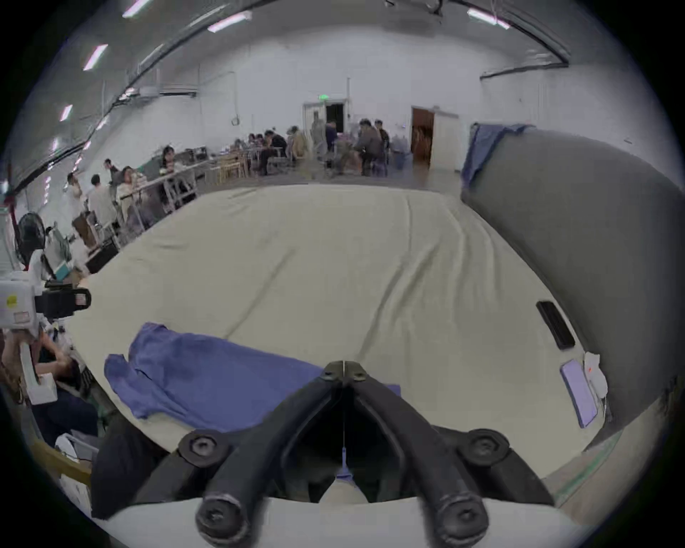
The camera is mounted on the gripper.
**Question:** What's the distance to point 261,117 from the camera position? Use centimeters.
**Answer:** 544cm

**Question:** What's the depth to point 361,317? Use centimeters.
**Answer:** 40cm

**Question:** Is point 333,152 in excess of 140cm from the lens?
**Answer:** yep

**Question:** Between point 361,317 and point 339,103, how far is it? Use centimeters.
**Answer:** 727cm

